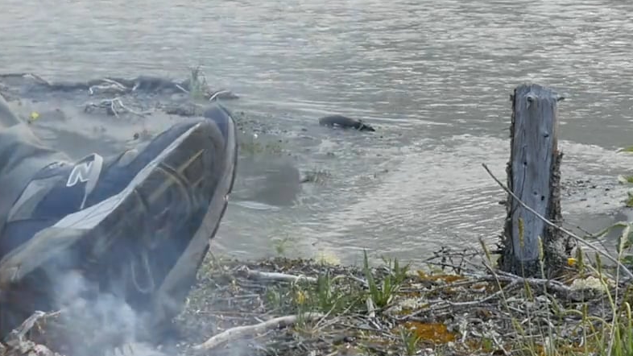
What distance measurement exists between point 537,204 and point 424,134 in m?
2.45

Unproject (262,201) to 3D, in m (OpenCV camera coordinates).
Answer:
(-0.21, 0.09, 5.03)

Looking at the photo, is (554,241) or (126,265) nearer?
(126,265)

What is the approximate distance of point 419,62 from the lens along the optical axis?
7.62 meters

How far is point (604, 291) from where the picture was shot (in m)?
3.10

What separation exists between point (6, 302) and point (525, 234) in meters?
1.72

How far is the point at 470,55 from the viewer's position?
7806 mm

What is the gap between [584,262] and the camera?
11.7ft

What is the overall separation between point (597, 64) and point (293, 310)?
4599mm

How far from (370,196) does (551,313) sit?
1.90 meters

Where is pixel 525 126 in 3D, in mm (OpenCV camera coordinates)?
(552, -134, 3602)

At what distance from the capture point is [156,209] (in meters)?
2.30

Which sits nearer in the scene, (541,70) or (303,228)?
(303,228)

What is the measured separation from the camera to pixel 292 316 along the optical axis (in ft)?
10.3

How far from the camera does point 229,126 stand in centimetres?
250

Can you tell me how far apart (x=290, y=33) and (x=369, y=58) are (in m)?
0.86

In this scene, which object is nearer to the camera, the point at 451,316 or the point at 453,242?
the point at 451,316

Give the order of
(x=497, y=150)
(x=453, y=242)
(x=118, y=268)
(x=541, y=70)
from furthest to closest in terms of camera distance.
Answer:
1. (x=541, y=70)
2. (x=497, y=150)
3. (x=453, y=242)
4. (x=118, y=268)

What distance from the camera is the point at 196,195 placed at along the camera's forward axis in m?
2.40

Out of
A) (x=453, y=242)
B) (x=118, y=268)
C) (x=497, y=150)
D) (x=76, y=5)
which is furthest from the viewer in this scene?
(x=76, y=5)

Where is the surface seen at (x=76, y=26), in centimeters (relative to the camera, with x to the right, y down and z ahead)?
(-153, -97, 832)

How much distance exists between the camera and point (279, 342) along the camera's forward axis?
2.99 m

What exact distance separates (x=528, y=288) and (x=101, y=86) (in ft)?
11.3
